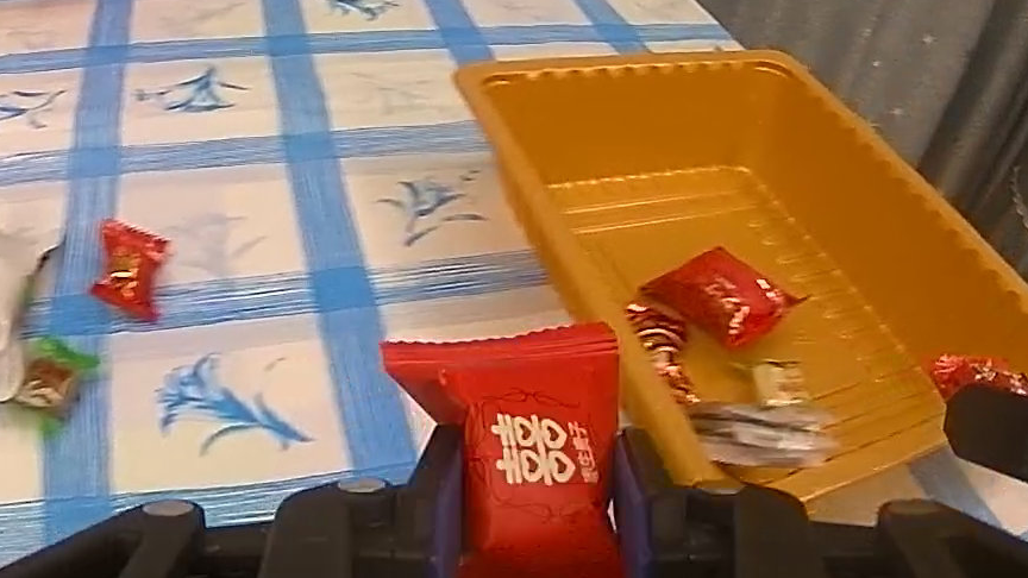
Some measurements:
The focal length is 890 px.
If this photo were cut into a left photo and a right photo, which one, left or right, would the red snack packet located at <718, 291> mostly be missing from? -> left
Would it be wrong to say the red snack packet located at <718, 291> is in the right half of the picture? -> no
